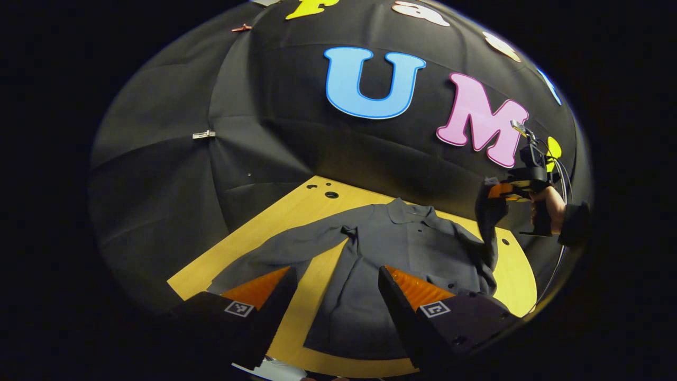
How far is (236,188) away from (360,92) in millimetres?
679

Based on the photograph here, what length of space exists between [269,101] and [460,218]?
1.03 meters

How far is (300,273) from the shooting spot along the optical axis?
12.42 inches

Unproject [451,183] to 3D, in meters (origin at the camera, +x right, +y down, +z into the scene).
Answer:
(0.435, -0.048, 0.547)

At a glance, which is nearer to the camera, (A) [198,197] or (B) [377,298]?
(B) [377,298]

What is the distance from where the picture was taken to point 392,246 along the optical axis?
0.41m

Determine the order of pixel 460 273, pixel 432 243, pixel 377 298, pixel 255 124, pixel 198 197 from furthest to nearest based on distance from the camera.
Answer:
pixel 255 124 → pixel 198 197 → pixel 432 243 → pixel 460 273 → pixel 377 298

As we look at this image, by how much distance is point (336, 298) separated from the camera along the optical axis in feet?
0.86

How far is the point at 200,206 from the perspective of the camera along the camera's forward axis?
55.2 cm

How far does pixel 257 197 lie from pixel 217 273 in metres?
0.56

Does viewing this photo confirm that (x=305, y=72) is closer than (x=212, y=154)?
Yes

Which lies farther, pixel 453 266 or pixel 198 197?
pixel 198 197

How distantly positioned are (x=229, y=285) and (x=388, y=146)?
0.64 m

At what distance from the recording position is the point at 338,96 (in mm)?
489

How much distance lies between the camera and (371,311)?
238mm

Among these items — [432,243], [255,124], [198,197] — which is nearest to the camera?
[432,243]

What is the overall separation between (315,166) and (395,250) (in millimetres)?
524

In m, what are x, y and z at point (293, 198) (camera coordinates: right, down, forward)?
(-0.165, 0.014, 0.606)

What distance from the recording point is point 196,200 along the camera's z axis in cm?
53.2

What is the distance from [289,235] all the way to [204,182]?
1.707ft

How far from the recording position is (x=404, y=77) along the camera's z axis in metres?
0.38

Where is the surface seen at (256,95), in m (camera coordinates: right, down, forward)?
(-0.360, -0.491, 0.555)

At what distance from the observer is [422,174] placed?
1.889 ft
